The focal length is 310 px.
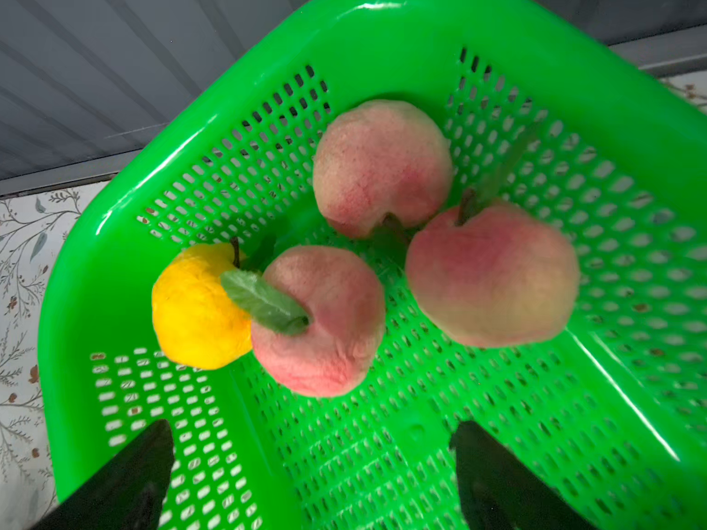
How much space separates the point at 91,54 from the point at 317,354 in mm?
256

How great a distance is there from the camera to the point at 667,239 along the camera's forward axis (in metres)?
0.120

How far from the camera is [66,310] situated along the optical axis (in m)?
0.141

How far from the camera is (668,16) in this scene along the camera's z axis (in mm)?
202

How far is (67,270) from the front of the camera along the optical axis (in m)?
0.140

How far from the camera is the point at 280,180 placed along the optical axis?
18.5 cm

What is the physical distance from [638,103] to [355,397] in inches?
6.79

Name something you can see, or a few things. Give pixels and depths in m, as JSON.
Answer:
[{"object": "green basket", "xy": [91, 258], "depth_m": 0.144}]

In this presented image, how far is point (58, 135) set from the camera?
27.6 cm

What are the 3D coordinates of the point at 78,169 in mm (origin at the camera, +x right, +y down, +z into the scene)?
(-298, -97, 299)

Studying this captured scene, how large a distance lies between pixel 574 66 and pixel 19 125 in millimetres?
434

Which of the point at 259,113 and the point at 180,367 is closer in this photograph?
the point at 259,113

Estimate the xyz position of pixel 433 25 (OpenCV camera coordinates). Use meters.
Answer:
(0.034, -0.097, 0.138)

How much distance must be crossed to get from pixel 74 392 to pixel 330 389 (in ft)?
0.404

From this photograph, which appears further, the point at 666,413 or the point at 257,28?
the point at 257,28

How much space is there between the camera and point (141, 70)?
213 mm

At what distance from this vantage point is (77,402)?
132 mm

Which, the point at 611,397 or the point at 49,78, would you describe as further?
the point at 49,78
